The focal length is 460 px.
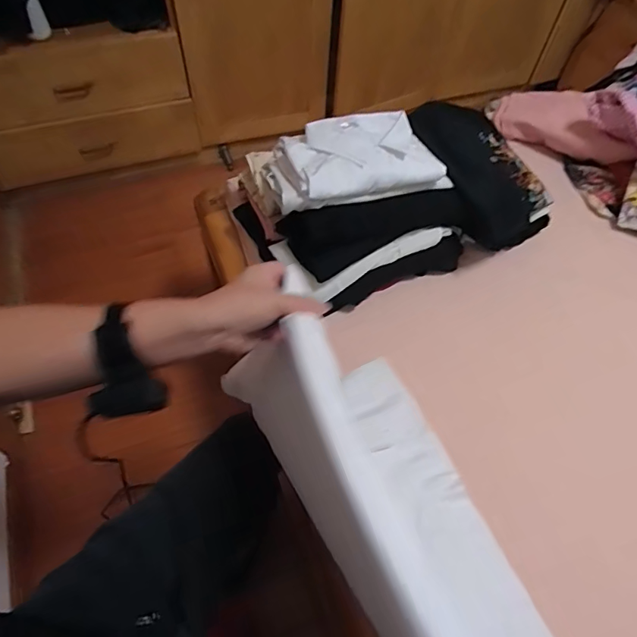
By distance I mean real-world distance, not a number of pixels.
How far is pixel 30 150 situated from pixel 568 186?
1.492 meters

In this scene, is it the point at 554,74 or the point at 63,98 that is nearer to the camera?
the point at 63,98

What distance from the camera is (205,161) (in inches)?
67.47

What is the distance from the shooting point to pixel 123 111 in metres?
1.444

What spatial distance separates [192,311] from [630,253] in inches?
37.29

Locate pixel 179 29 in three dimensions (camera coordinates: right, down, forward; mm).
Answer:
(-404, -841, 1344)

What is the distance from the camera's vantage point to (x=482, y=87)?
6.601 ft

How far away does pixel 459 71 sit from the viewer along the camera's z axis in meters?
1.921

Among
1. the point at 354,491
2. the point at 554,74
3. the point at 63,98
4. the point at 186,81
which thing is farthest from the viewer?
the point at 554,74

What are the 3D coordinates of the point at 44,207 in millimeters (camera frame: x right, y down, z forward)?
(-886, -359, 1495)

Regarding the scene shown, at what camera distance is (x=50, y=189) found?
1510 millimetres

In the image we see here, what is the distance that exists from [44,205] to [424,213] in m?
1.293

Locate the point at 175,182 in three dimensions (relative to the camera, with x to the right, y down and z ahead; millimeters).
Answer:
(-499, -475, 1613)

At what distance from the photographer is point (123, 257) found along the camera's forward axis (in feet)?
5.168

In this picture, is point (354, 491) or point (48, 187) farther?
point (48, 187)

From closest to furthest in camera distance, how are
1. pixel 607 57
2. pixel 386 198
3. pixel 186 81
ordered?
pixel 386 198
pixel 186 81
pixel 607 57

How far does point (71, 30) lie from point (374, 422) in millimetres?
1298

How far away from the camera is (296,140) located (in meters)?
0.747

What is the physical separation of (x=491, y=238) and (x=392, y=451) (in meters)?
0.431

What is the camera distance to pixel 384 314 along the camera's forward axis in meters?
0.822

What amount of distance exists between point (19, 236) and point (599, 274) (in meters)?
1.603

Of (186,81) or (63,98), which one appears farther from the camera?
(186,81)

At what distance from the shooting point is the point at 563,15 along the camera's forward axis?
5.896ft
